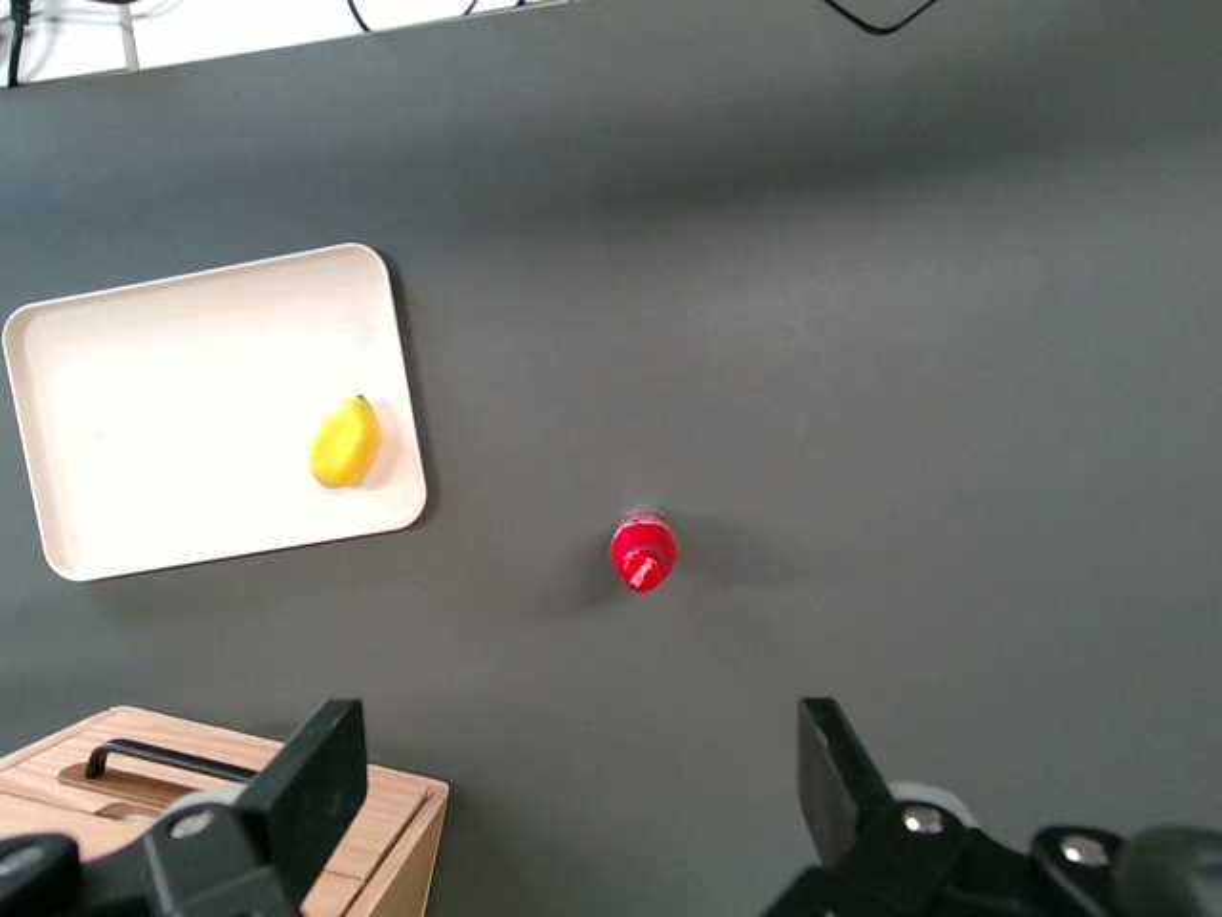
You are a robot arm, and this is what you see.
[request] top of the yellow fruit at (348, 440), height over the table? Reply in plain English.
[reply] Measured up from the table, the highest point of the yellow fruit at (348, 440) is at 3.8 centimeters.
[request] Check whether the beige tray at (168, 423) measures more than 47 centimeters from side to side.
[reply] No.
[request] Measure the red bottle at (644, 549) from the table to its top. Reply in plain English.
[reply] In this pose, the height of the red bottle at (644, 549) is 10.8 centimeters.
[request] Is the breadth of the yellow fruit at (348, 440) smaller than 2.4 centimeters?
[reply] No.
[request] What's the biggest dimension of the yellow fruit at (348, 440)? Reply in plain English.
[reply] The object referred to as the yellow fruit at (348, 440) is roughly 8.0 centimeters long.
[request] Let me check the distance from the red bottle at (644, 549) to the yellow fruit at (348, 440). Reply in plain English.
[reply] From the red bottle at (644, 549) to the yellow fruit at (348, 440) it is 27.9 centimeters.
